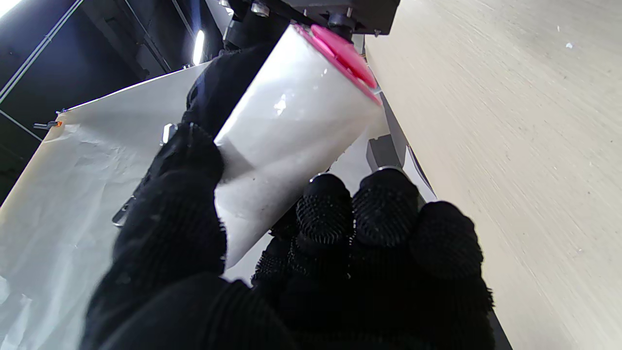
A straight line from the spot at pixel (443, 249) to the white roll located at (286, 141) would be 0.064 m long.
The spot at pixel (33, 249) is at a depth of 0.662 m.
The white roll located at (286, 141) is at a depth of 0.098 m.
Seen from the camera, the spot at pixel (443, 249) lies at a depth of 0.083 m.
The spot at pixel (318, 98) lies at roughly 0.088 m from the camera.
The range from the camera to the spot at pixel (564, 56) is 0.201 m.
